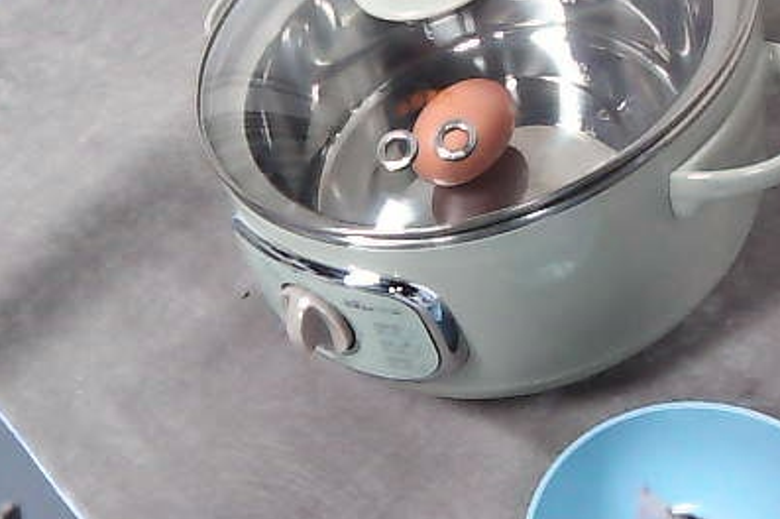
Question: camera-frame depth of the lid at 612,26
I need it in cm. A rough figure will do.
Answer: Approximately 42 cm.

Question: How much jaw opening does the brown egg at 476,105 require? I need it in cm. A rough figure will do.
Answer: Approximately 6 cm.

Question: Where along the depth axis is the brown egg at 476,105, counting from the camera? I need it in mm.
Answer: Approximately 413 mm.

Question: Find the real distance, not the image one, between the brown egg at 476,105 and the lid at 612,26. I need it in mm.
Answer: Approximately 78 mm.

